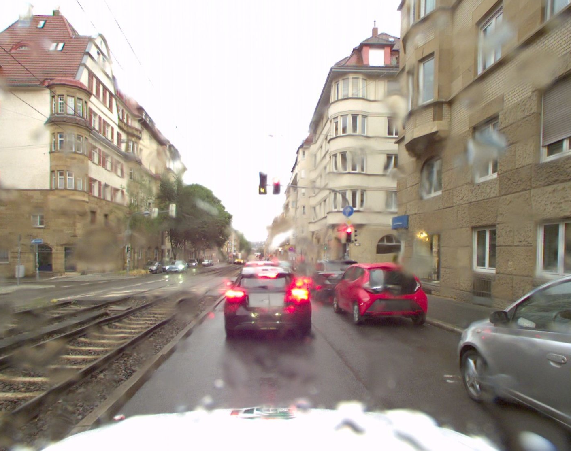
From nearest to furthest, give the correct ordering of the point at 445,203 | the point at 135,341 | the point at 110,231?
the point at 135,341, the point at 445,203, the point at 110,231

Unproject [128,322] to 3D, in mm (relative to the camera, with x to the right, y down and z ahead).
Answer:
(-4216, 2557, 10013)

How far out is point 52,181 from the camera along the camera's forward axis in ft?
110

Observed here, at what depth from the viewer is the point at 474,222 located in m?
12.9

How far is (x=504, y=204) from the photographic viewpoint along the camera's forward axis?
1145 cm

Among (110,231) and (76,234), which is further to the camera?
(110,231)

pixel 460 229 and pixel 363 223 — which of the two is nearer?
pixel 460 229

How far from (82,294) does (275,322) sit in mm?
12299

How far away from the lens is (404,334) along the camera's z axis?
29.2 ft

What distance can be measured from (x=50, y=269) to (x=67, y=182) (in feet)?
25.3

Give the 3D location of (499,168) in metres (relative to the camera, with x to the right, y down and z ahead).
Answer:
(5.97, -1.53, 11.75)

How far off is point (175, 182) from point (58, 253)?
26.2m

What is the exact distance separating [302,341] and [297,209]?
52.8 meters

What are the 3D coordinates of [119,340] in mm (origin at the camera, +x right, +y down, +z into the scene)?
(-3453, 2354, 7722)

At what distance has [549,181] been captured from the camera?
32.0ft

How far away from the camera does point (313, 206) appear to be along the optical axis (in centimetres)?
4910

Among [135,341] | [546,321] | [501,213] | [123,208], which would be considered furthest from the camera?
[123,208]

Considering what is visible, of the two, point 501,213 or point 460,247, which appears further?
point 460,247

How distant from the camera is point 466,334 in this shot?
4.53m

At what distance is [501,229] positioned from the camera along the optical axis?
1148 centimetres

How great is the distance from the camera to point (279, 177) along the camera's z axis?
875 inches

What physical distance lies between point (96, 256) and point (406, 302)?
36.5m

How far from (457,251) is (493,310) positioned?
10.6m
